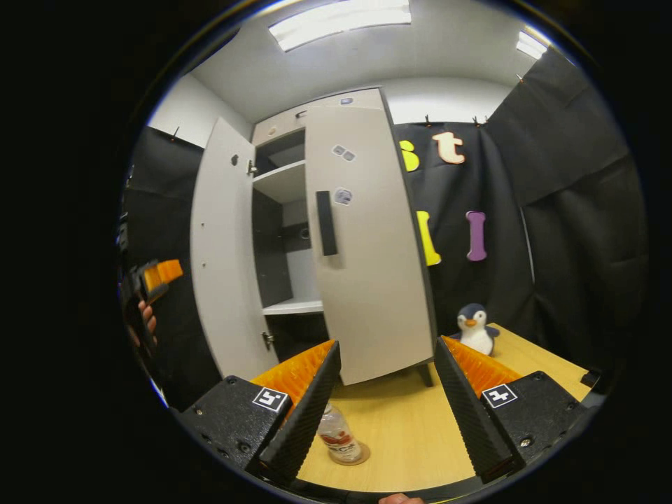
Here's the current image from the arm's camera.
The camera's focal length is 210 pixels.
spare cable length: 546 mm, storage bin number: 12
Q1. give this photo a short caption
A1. a gripper reaches toward a small cabinet with one door open.

Q2. Would you say the penguin plush located at (474, 328) lies more than 900 mm from where the camera is?
A2. no

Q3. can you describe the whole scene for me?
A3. a fisheye view shows a pale two-door cabinet with its left door open, standing on a light wood surface. a bottle and a toy bird are nearby, and black fabric with colorful cutout shapes hangs behind. black and orange gripper jaws frame the bottom of the view.

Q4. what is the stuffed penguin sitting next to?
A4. it's on the wooden surface to the right of the cabinet.

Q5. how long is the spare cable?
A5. 546 mm

